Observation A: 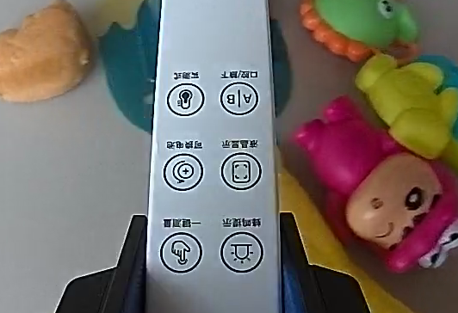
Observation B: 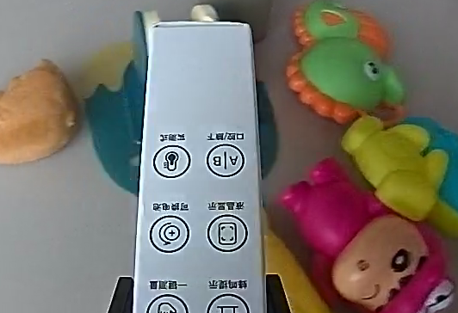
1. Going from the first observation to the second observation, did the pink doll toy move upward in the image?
no
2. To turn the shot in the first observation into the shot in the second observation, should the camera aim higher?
yes
